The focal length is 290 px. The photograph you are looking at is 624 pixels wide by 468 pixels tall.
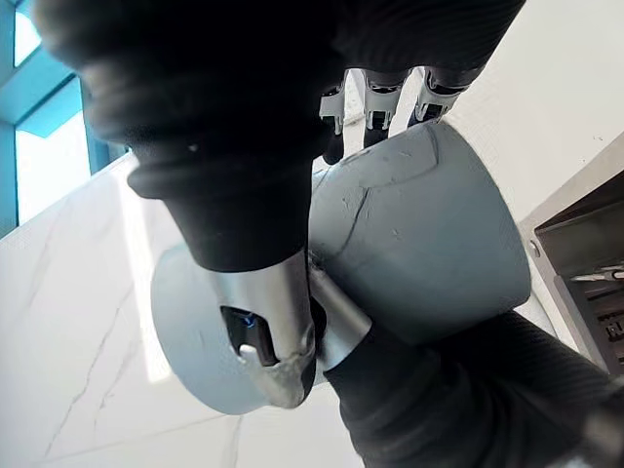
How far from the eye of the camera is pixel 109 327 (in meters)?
0.803

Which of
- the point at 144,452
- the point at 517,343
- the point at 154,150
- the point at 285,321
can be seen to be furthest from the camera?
the point at 144,452

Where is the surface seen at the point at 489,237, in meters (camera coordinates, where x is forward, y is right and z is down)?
(0.094, 0.059, -0.002)

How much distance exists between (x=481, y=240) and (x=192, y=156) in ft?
0.293

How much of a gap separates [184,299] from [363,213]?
80 millimetres

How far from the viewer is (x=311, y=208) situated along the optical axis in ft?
0.360

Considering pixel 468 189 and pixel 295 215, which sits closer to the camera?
pixel 295 215

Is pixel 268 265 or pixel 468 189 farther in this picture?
pixel 468 189

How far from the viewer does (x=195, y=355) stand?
0.394 feet

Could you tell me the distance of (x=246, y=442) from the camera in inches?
23.99

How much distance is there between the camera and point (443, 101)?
11.8cm

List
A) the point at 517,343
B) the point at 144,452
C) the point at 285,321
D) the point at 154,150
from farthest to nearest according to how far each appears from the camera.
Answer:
the point at 144,452
the point at 517,343
the point at 285,321
the point at 154,150

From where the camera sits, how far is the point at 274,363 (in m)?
0.076

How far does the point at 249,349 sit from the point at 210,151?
0.157 ft

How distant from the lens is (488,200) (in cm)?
9.3

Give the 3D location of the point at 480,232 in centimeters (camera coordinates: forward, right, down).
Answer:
(9.5, 5.6, -0.4)

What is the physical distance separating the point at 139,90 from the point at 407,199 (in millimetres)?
82

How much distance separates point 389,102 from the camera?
0.146 meters

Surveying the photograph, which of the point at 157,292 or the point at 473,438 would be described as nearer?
the point at 473,438

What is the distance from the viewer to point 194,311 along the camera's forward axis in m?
0.120

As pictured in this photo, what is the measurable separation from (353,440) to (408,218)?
0.248 feet

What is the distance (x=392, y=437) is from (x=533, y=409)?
1.62 inches

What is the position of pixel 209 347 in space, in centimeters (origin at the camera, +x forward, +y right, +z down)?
(11.8, -3.8, 4.1)
